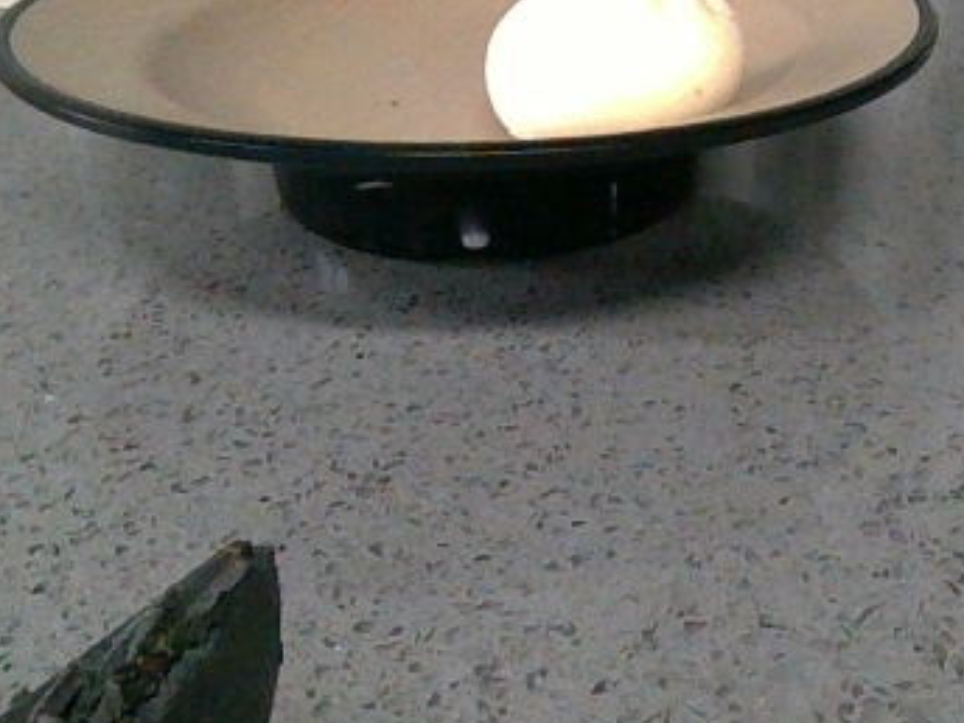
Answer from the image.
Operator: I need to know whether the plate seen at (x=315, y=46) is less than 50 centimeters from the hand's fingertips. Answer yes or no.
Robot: yes
